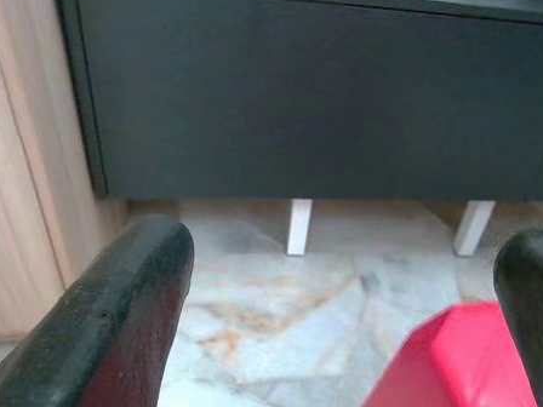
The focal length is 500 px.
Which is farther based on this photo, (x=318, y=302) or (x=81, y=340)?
(x=318, y=302)

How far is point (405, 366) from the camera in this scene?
0.39 m

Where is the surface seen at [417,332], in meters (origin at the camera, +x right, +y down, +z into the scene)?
(0.119, 0.105, 0.388)

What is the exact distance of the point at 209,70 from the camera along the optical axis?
2.397 feet

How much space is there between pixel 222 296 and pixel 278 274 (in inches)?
5.25

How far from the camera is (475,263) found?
112.5cm

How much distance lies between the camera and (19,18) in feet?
1.86

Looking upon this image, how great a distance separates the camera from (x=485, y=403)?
31.6 cm

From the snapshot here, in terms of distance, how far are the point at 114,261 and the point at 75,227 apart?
702 mm

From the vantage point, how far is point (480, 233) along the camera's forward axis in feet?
3.61

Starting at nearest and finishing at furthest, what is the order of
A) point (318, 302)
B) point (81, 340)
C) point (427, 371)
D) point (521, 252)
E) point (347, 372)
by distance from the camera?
point (81, 340), point (521, 252), point (427, 371), point (347, 372), point (318, 302)

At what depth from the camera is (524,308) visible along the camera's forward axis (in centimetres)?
8.7

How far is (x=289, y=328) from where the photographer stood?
0.94 m

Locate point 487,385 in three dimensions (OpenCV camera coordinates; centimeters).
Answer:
(15.3, 12.9, 32.9)

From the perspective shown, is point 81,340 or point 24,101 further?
point 24,101

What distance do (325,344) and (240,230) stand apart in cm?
36.7

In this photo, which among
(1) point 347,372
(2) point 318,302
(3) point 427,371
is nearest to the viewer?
(3) point 427,371

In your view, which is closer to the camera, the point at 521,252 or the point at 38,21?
the point at 521,252

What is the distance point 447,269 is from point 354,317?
28.4 cm

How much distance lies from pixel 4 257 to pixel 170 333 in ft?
2.22

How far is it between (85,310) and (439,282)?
42.76 inches

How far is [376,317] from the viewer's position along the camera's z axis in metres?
0.97

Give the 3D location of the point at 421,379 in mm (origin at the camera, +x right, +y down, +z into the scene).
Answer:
(114, 134, 361)
